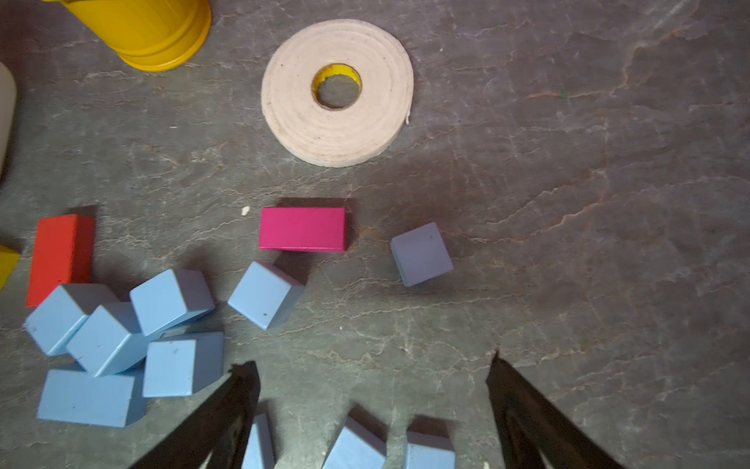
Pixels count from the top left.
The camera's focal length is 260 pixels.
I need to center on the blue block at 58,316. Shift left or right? left
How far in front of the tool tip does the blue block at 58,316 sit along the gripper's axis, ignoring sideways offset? approx. 6.2 cm
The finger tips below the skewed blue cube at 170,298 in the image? yes
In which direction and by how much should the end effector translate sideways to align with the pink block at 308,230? 4.5 cm to the left
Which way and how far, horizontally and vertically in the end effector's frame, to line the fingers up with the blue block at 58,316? 19.8 cm to the left, 3.2 cm down
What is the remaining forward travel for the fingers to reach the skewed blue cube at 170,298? approx. 6.6 cm
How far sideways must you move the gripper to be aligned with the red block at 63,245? 22.2 cm to the left
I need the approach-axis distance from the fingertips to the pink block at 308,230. approx. 10.3 cm
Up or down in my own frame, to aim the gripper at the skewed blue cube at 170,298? down
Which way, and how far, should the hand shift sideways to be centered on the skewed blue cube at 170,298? 12.7 cm to the left
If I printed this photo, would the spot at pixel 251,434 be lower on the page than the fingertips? yes
